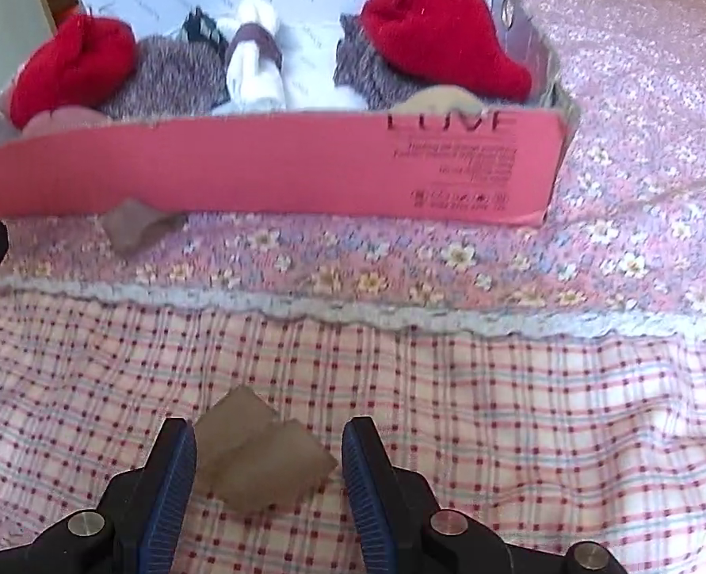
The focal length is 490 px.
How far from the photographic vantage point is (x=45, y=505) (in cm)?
11.2

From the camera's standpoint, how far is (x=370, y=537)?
8.5 cm

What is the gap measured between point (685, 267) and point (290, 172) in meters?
0.150

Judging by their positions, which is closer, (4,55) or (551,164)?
(551,164)

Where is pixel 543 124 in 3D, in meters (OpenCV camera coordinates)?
(0.062, -0.051, 0.142)

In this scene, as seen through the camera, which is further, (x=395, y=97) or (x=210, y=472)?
(x=395, y=97)

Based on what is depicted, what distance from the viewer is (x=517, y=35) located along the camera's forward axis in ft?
0.703

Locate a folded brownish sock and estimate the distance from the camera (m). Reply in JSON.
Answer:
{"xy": [264, 472], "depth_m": 0.116}

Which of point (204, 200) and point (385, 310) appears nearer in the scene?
point (385, 310)

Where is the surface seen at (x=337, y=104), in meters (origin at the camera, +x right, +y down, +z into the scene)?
(-0.006, -0.090, 0.230)

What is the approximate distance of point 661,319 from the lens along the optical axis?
0.139 m

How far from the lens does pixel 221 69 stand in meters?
0.232

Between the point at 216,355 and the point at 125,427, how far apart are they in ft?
0.119

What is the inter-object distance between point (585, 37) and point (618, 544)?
32.9cm

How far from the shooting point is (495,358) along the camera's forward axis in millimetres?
140

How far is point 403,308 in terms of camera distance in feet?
0.500

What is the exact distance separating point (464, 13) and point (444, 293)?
12.5 cm

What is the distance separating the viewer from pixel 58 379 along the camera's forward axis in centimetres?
14.2
